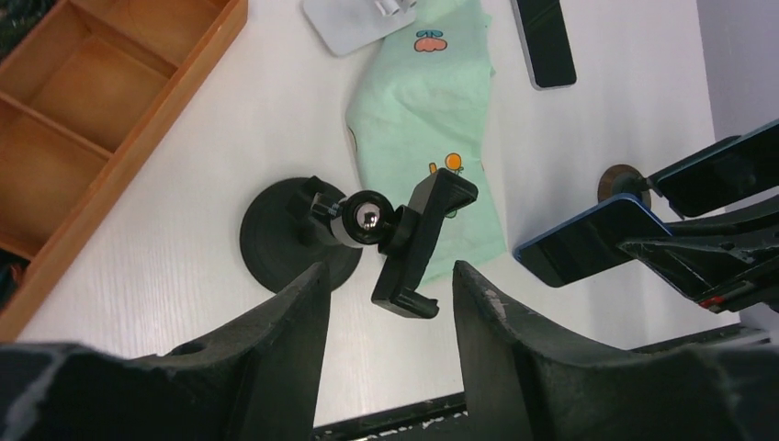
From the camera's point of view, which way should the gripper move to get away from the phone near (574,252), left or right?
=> left
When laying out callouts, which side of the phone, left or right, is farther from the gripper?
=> right
